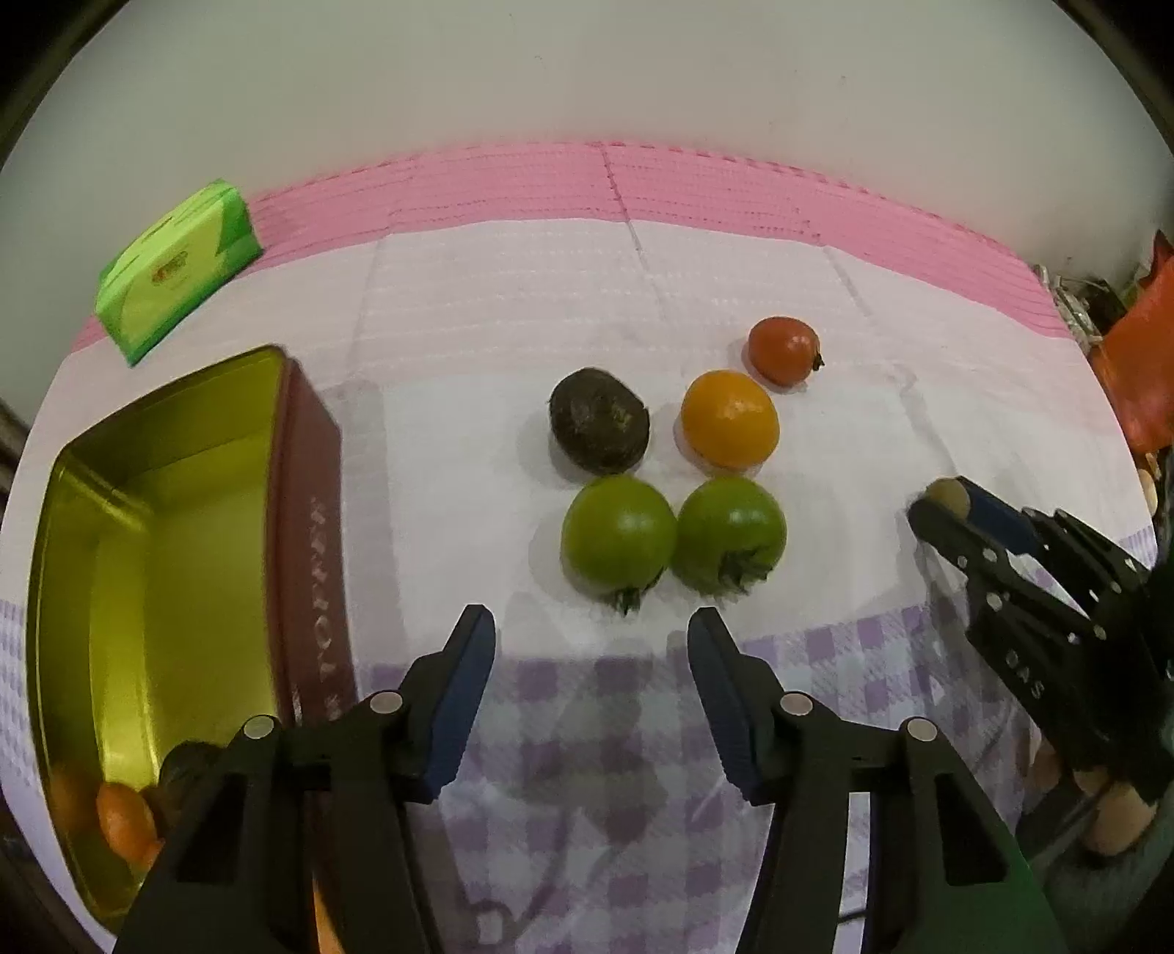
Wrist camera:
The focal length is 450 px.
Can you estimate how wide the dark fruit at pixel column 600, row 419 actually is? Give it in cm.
3.9 centimeters
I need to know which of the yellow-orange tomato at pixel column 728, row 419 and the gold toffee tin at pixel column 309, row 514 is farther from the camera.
the yellow-orange tomato
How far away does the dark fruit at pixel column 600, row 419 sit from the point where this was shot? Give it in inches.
5.9 inches
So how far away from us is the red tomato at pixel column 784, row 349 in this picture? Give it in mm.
176 millimeters
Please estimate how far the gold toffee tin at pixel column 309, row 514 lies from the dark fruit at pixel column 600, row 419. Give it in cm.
10.3 centimeters
